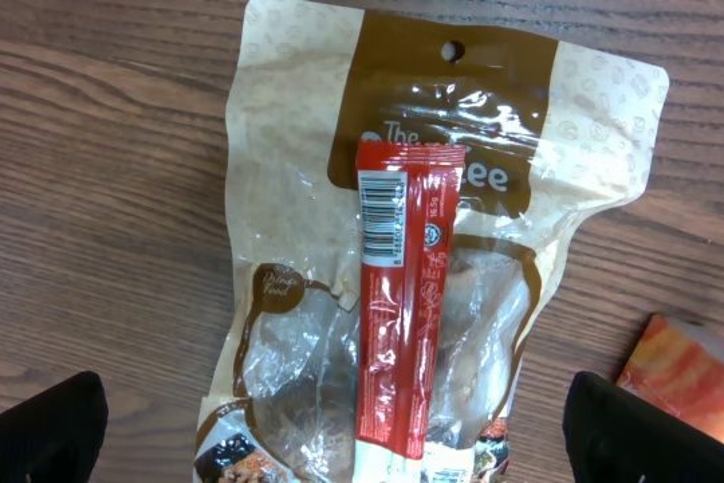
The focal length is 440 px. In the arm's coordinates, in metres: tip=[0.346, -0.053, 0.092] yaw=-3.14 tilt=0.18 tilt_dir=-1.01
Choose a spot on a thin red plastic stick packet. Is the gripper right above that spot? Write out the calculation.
Thin red plastic stick packet: pixel (410, 173)
Going straight down, the gripper lands at: (343, 276)
Offset right in the image ~ 0.021 m
Offset up in the image ~ 0.041 m
Image right, in the arm's axes = (cos(yaw), sin(yaw)) = (cos(-3.14), sin(-3.14)) = (-1.000, -0.002)
Image up, in the arm's axes = (-sin(yaw), cos(yaw)) = (0.002, -1.000)
Move = offset right * image right + offset up * image up = 0.021 * (-1.000, -0.002) + 0.041 * (0.002, -1.000) = (-0.021, -0.041) m
New position = tip + move = (0.346, -0.053) + (-0.021, -0.041) = (0.325, -0.094) m
Distance to move = sqrt((-0.021)**2 + (-0.041)**2) = 0.046 m
Lined up (within 0.02 m)? 0.046 >= 0.02, so no
